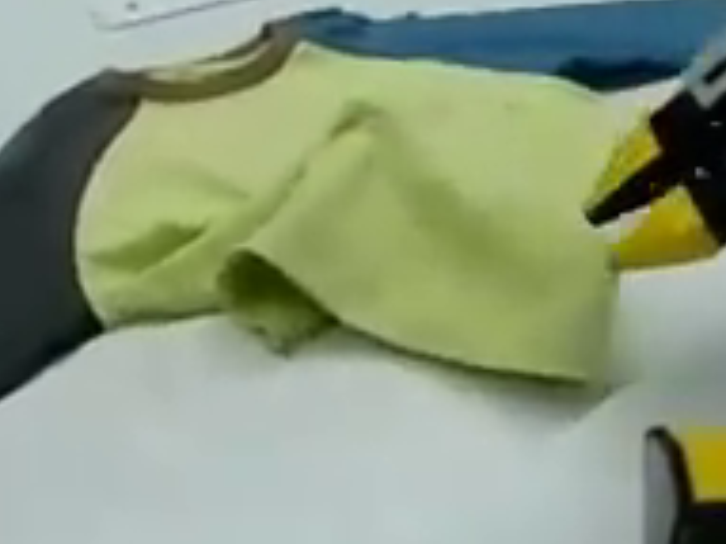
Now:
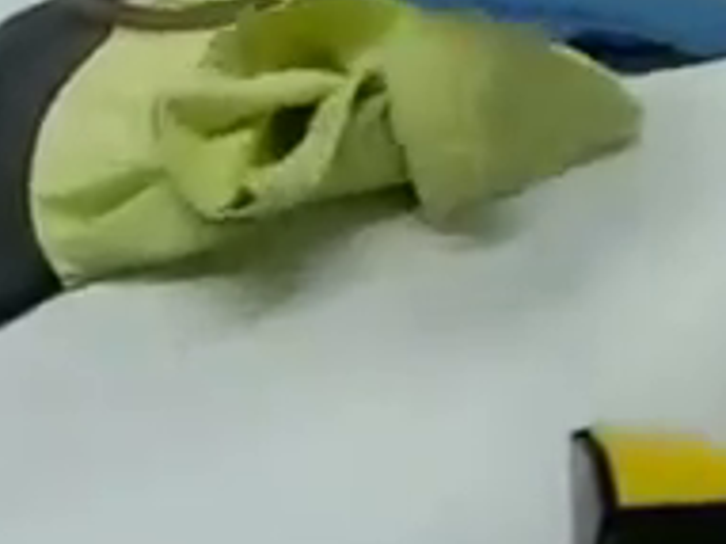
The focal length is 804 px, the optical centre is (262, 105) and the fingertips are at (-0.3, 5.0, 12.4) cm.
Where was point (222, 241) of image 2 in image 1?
[253, 282]
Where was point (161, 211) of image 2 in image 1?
[194, 259]
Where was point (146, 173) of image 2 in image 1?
[182, 227]
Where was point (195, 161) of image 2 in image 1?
[225, 213]
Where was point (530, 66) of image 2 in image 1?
[525, 100]
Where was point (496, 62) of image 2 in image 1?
[492, 99]
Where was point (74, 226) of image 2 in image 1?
[119, 279]
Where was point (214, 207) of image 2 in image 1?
[240, 252]
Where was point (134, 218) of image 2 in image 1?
[171, 268]
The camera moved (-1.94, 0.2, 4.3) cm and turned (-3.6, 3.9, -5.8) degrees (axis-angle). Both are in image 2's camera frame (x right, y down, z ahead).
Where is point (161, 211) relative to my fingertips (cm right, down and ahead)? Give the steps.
Same point in image 1: (194, 259)
Lens distortion: small
Without the rotation = (194, 259) rotated by (3.6, -3.9, 5.8) degrees = (127, 198)
Shift in x = 127 - 161 = -34 px
Pixels from centre = 127 - 262 = -135 px
Depth = (focal length · move right - pixels from centre · move ahead) / shift = (804 · (-1.94) - (-135) · 4.3) / (-34) = (-1559.76 - (-580.5)) / (-34) = -979.26 / (-34) = 28.8 cm
Right of the camera = (x - centre x) · depth / focal length = (161 - 262) · 28.8 / 804 = -3.6 cm
Down from the camera = (y - centre y) · depth / focal length = (211 - 105) · 28.8 / 804 = 3.8 cm
Offset = (right, down, depth) - fingertips = (-3.6, 3.8, 28.8) - (-0.3, 5.0, 12.4) = (-3.3, -1.2, 16.4) cm
Between the fingers? no
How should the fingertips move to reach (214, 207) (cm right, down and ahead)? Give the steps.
Same point in image 1: (240, 252)
Lens distortion: small
Without the rotation = (240, 252) rotated by (3.6, -3.9, 5.8) degrees = (173, 195)
Shift in x = 173 - 214 = -41 px
Pixels from centre = 173 - 262 = -89 px
Depth = (focal length · move right - pixels from centre · move ahead) / shift = (804 · (-1.94) - (-89) · 4.3) / (-41) = (-1559.76 - (-382.7)) / (-41) = -1177.06 / (-41) = 28.7 cm
Right of the camera = (x - centre x) · depth / focal length = (214 - 262) · 28.7 / 804 = -1.7 cm
Down from the camera = (y - centre y) · depth / focal length = (207 - 105) · 28.7 / 804 = 3.6 cm
Offset = (right, down, depth) - fingertips = (-1.7, 3.6, 28.7) - (-0.3, 5.0, 12.4) = (-1.4, -1.4, 16.3) cm
Between the fingers? no
